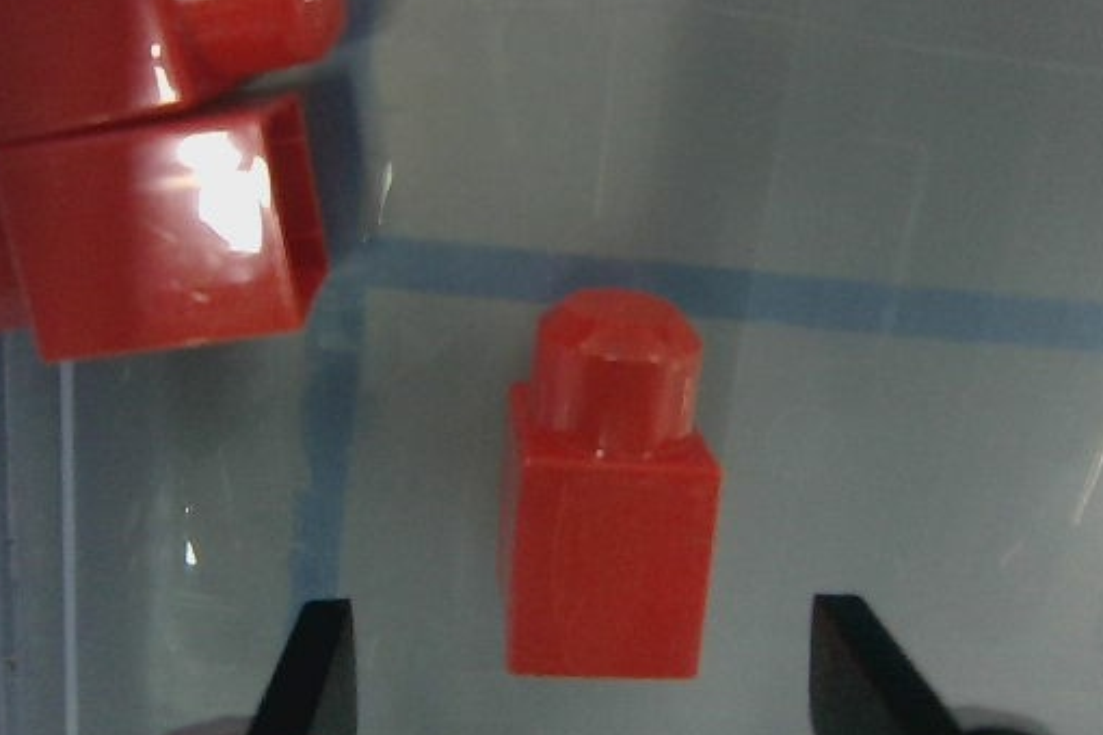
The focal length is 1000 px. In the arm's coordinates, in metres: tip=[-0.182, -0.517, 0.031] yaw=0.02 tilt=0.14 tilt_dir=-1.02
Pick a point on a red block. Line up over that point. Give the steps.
Red block: pixel (608, 502)
Going straight down, the gripper lands at: (578, 640)
Error right in the image ≈ 0.005 m
Error up in the image ≈ 0.026 m
Image right, in the arm's axes = (cos(yaw), sin(yaw)) = (cos(0.02), sin(0.02)) = (1.000, 0.020)
Image up, in the arm's axes = (-sin(yaw), cos(yaw)) = (-0.020, 1.000)
Move = error right × image right + error up × image up = 0.005 × (1.000, 0.020) + 0.026 × (-0.020, 1.000) = (0.004, 0.026) m
Target = tip + move = (-0.182, -0.517) + (0.004, 0.026) = (-0.178, -0.491) m
Length of the move = √(0.004² + 0.026²) = 0.026 m
Lined up before moving (within 0.02 m)? 0.026 ≥ 0.02, so no
